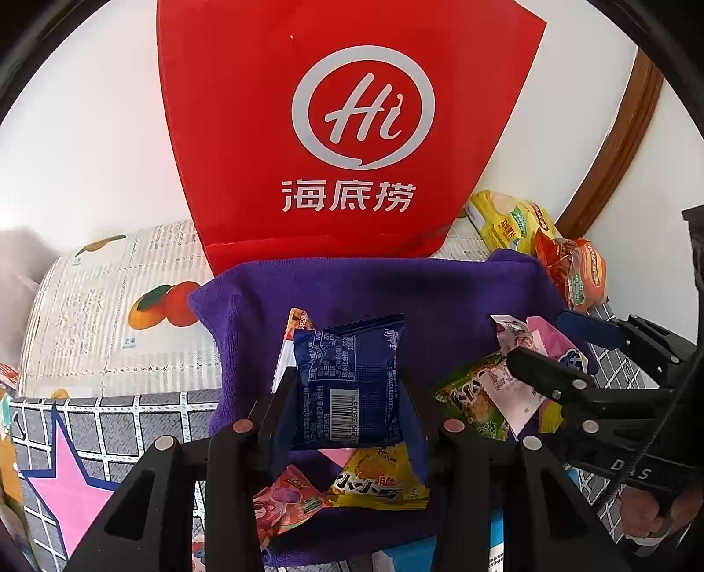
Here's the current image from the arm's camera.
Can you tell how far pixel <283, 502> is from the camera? 10.4 cm
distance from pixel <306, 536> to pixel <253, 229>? 21.4 cm
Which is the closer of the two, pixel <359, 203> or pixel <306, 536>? pixel <306, 536>
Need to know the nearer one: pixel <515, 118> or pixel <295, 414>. pixel <295, 414>
